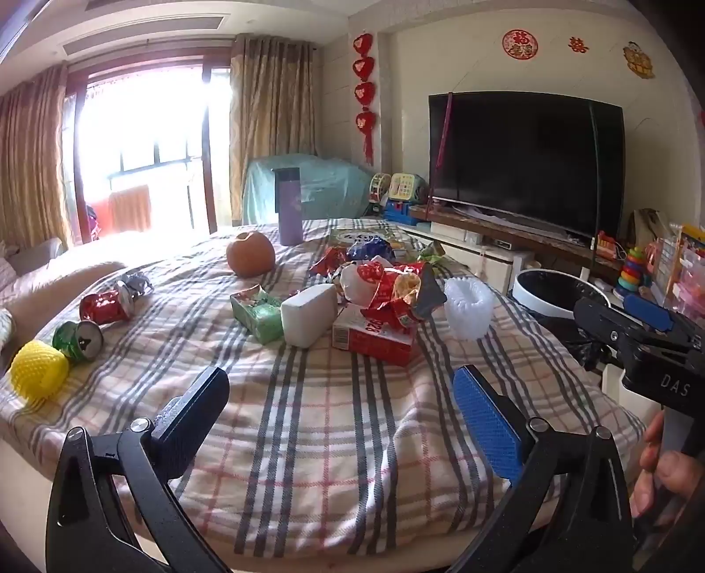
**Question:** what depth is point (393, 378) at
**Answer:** 25 cm.

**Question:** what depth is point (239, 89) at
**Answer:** 187 cm.

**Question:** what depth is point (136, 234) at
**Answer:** 281 cm.

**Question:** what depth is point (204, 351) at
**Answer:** 28 cm.

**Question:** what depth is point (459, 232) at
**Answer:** 138 cm.

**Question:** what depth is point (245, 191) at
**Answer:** 225 cm.

